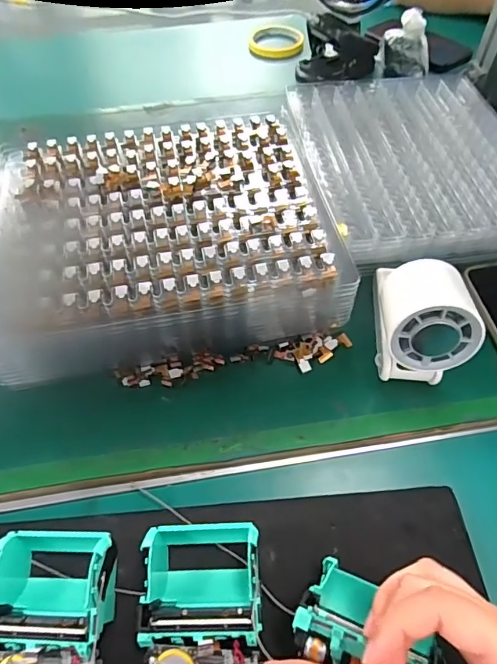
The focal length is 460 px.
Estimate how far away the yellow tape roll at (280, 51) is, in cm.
73.5
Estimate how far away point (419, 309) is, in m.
0.312
